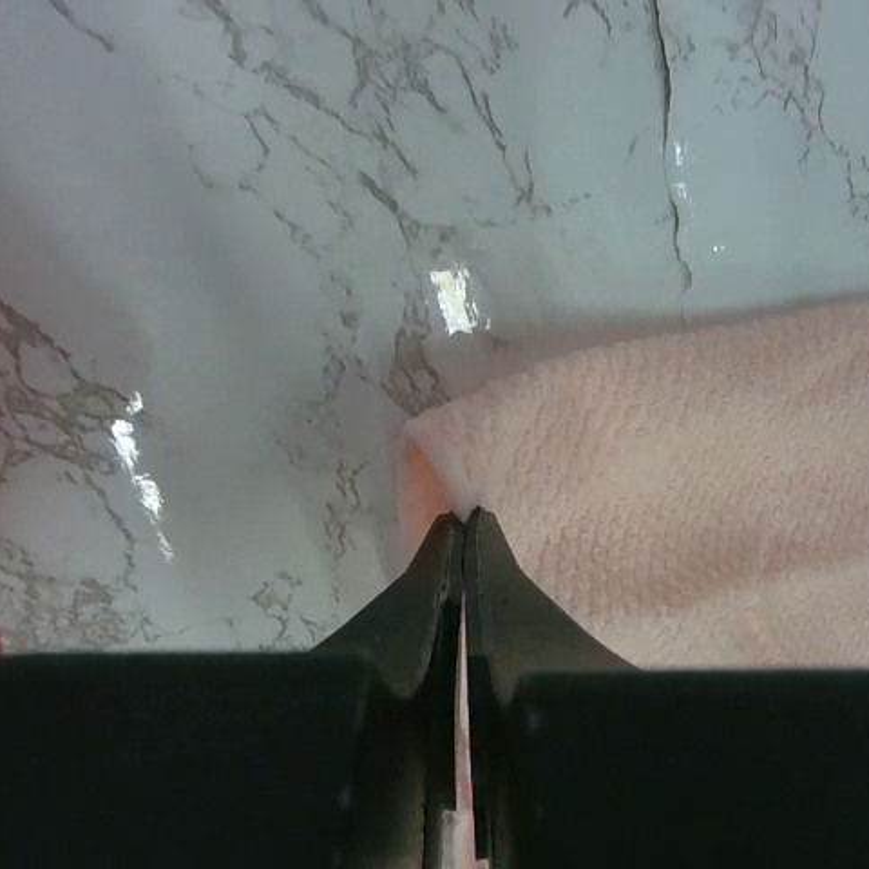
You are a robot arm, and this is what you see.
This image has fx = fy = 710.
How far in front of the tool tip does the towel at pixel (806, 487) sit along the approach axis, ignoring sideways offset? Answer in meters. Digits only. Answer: 0.041
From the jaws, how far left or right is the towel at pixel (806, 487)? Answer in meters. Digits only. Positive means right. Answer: 0.101
